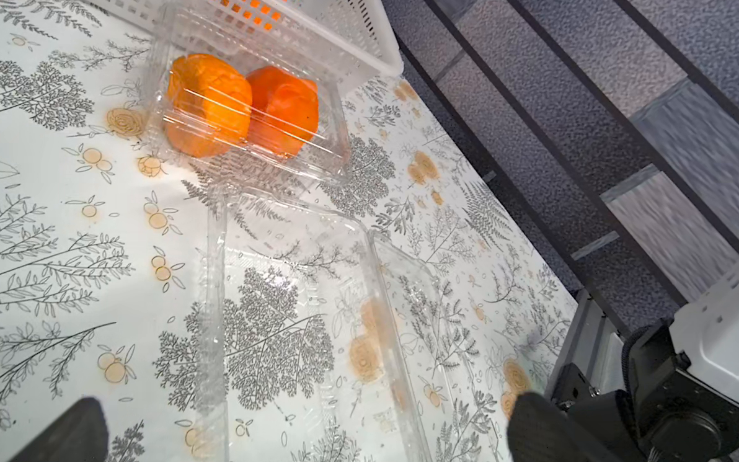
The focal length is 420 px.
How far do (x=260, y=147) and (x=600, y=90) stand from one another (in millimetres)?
552

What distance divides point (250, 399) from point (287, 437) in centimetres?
3.1

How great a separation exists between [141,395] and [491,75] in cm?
68.0

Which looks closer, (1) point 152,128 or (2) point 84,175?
(2) point 84,175

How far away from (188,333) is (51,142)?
147mm

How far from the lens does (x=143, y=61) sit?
0.327m

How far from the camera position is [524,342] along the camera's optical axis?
518 millimetres

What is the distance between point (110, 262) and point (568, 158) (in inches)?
25.93

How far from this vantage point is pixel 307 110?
0.340 meters

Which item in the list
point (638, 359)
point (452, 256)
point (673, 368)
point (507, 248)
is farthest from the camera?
point (507, 248)

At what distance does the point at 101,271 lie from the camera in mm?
227

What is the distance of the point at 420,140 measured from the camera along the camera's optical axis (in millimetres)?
621

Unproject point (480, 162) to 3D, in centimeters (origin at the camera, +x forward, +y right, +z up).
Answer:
(76.2, 18.8, 11.6)

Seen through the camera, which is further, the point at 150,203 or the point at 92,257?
the point at 150,203

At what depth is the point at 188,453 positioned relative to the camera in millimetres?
221

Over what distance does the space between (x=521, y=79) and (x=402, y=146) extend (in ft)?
0.859

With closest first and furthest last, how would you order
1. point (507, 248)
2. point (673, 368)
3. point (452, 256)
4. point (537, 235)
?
point (673, 368)
point (452, 256)
point (507, 248)
point (537, 235)

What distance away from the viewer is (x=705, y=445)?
0.364 metres

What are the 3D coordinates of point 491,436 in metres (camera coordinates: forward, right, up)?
(0.396, 0.097, -0.158)

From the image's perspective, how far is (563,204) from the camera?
71.6 centimetres

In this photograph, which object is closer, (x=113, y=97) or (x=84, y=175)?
(x=84, y=175)

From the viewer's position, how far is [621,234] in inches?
27.12

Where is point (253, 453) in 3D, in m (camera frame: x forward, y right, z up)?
(0.244, -0.067, -0.116)
